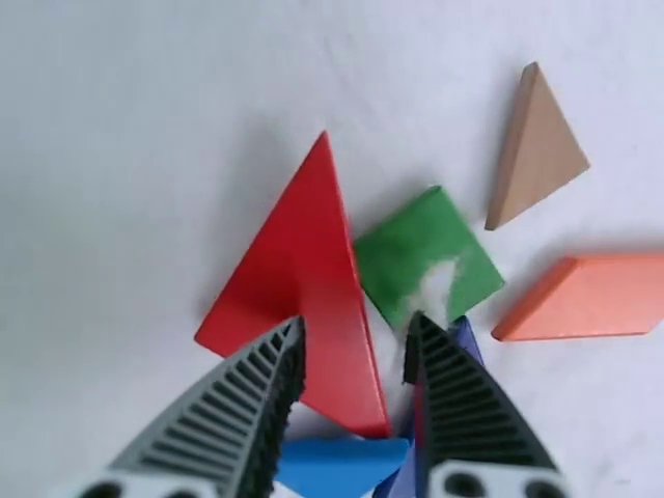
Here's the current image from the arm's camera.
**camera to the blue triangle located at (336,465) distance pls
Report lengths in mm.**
Roughly 135 millimeters from the viewpoint.

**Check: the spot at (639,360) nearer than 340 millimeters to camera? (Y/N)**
Y.

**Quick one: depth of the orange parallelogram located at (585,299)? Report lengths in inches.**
5.6 inches or so.

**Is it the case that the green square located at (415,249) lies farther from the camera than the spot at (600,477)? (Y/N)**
N.

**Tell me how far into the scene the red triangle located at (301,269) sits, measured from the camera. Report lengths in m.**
Depth: 0.125 meters.

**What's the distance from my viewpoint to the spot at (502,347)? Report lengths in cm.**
I'd estimate 14.9 centimeters.

